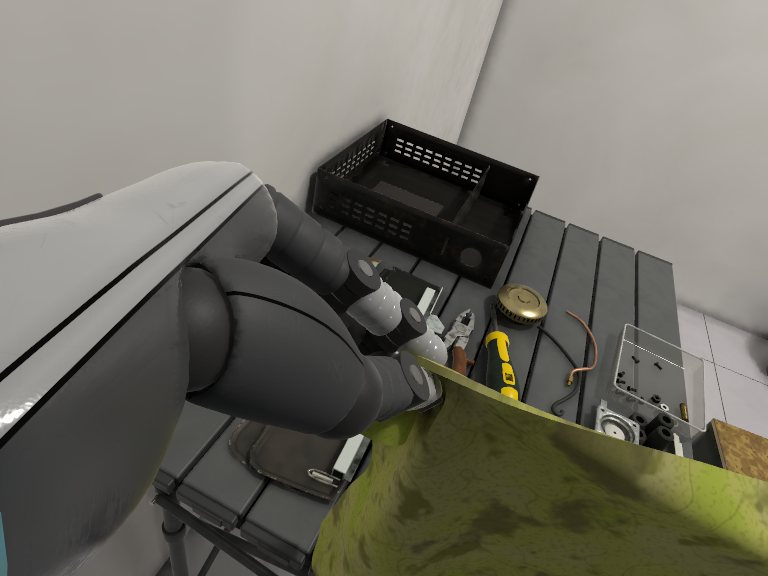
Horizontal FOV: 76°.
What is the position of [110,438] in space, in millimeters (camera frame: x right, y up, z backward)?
(-34, -19, -61)

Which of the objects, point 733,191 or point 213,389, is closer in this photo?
point 213,389

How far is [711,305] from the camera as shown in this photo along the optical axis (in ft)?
5.241

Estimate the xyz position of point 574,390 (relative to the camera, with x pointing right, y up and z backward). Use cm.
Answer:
(20.8, -11.2, -53.5)

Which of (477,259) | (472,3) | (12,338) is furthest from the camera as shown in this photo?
(472,3)

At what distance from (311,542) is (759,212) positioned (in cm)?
158.4

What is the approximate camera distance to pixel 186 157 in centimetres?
41.7

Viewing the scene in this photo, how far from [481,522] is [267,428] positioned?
0.797ft

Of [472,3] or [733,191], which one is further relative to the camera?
[733,191]

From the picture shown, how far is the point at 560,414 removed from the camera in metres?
0.505

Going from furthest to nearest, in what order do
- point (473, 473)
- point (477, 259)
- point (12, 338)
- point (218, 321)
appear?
point (477, 259) → point (473, 473) → point (218, 321) → point (12, 338)

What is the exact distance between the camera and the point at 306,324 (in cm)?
9.4

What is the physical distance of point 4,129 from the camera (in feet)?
0.883

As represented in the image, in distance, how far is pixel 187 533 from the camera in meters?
0.802

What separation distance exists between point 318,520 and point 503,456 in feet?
0.782

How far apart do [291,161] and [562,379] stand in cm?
40.8

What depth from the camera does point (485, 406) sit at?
0.176 m

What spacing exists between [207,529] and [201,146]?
34.8cm

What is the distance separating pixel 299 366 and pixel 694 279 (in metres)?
1.795

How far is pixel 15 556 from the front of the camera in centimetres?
5.2

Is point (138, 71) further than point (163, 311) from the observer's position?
Yes

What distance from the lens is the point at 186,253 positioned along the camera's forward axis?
86 mm

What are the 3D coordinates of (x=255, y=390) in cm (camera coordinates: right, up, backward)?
(-2.3, -1.9, -8.9)
